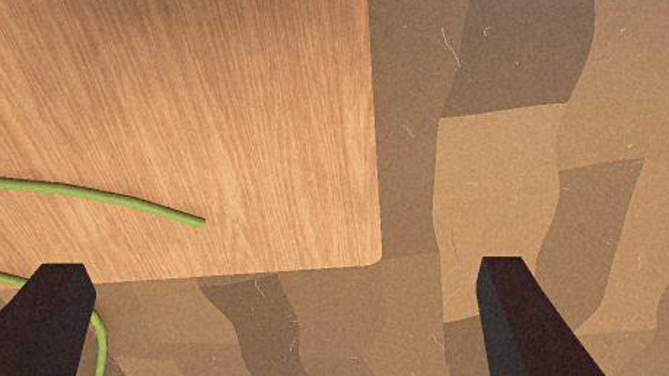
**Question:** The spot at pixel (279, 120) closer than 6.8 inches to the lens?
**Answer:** Nope

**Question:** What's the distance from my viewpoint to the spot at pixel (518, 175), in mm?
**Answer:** 296 millimeters

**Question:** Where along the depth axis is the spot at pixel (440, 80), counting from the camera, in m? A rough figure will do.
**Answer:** 0.26 meters

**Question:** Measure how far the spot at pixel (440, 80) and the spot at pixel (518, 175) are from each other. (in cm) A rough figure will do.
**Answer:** 7 centimeters

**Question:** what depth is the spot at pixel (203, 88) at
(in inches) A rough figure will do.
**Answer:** 10 inches

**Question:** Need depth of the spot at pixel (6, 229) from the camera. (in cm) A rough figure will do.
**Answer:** 32 centimeters

